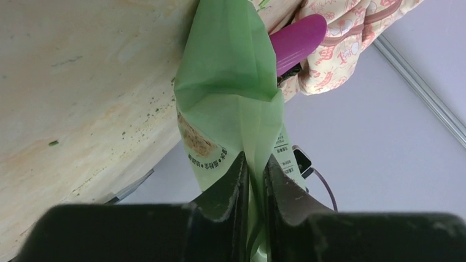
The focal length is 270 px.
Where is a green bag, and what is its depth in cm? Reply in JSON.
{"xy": [229, 95], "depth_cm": 15.5}
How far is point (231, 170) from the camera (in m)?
0.11
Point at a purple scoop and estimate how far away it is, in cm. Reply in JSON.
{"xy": [298, 39], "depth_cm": 38.0}
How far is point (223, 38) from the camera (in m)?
0.15
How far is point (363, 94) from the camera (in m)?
0.80
